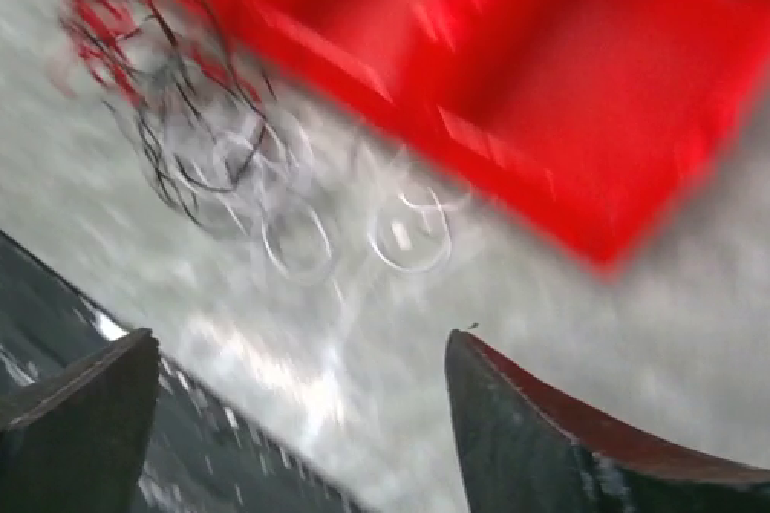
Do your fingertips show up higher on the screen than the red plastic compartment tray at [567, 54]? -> no
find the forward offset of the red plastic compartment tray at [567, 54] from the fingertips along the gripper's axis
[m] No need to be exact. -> 0.21
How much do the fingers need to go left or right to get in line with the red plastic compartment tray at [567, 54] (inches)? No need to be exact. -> right: 5
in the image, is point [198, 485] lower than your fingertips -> yes
